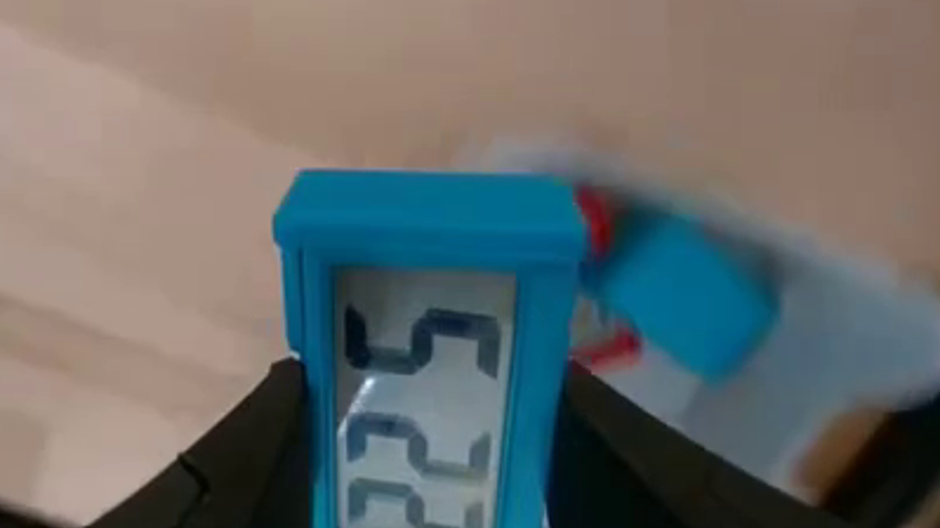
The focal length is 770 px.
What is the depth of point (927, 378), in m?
0.20
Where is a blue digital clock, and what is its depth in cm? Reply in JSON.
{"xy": [429, 258], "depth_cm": 8.8}
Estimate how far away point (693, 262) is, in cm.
25.5
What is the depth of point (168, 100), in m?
0.26
